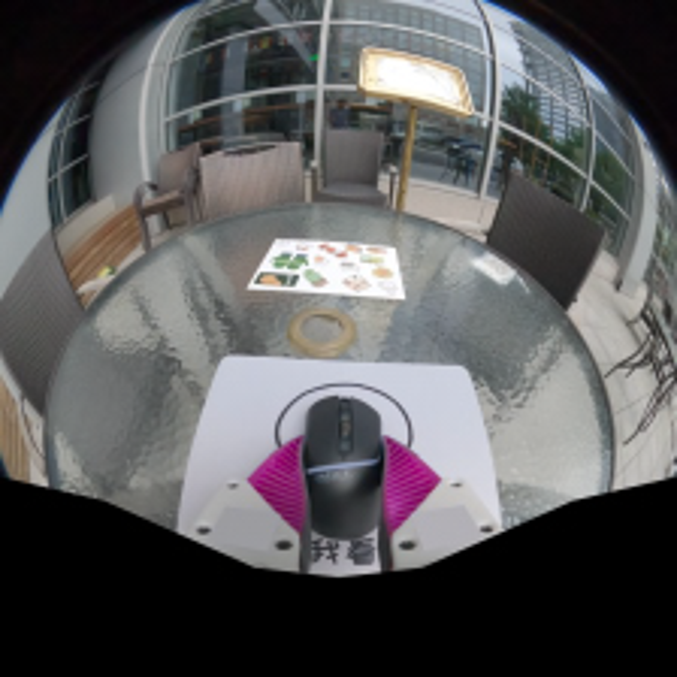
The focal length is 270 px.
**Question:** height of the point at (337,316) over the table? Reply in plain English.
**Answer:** Its height is 0.0 cm.

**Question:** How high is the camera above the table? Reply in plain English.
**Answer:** It's 21.4 cm up.

